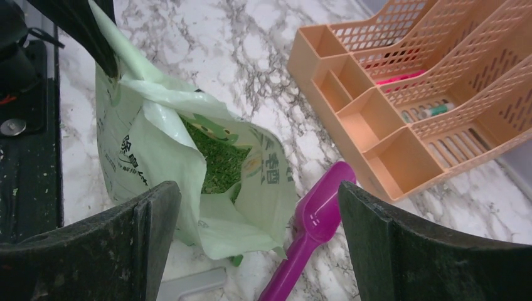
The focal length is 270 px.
Operator: Tell me whether the bag at pixel (147, 101) is left or right of the scoop at pixel (318, 219) in the image.
Robot: left
Operator: Which direction in the image, down or up, should the bag at pixel (147, 101) be moved toward the scoop at pixel (318, 219)?
Robot: down
Operator: quick depth q: does the scoop at pixel (318, 219) need to go farther from the cam or closer to the cam to get to the bag at pixel (147, 101)?
Robot: closer
